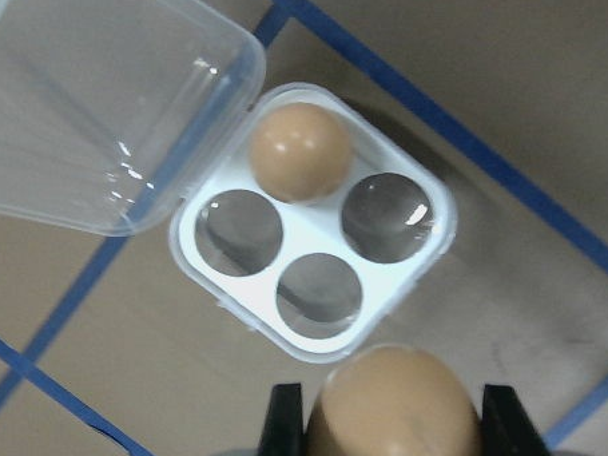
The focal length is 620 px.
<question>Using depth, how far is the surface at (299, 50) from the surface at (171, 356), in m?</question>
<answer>0.171m</answer>
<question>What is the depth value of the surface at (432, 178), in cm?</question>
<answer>25.9cm</answer>
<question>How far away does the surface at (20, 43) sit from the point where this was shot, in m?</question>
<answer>0.300m</answer>
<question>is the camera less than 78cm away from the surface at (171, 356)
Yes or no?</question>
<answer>yes</answer>
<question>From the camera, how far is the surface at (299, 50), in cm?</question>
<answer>28.2cm</answer>
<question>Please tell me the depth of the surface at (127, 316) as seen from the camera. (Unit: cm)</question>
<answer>32.8cm</answer>
